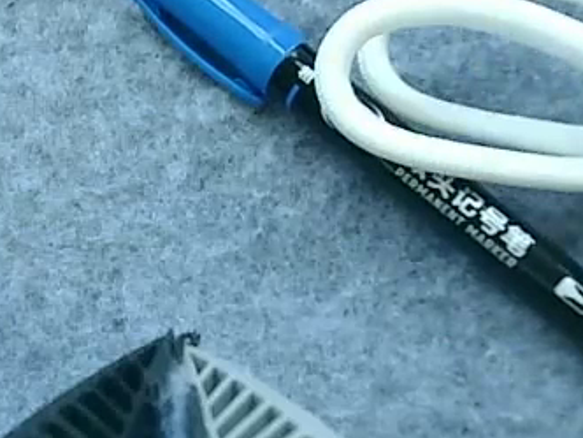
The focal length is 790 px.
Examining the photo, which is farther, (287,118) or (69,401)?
(287,118)

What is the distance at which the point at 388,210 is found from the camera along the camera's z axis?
14.5 cm

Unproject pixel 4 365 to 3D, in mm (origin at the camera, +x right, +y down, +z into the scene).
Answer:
(-55, 28, 146)

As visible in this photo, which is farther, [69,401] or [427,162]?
[427,162]

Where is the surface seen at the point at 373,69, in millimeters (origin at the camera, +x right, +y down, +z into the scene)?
(14, -27, 145)

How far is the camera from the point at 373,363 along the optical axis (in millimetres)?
138

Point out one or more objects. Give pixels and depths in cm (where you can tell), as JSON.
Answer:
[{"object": "cable", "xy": [489, 124]}, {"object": "marker", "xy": [446, 206], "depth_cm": 14.0}]

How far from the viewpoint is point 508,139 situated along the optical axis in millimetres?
142

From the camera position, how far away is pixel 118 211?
0.148m

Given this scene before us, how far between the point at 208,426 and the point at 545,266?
0.064m

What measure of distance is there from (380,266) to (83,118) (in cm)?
6.3

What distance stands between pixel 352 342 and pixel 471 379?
20mm

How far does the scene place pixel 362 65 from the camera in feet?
0.477

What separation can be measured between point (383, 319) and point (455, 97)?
0.143ft

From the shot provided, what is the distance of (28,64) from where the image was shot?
0.155 m

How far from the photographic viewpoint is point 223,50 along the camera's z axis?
0.491 ft

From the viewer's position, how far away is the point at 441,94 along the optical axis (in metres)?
0.151
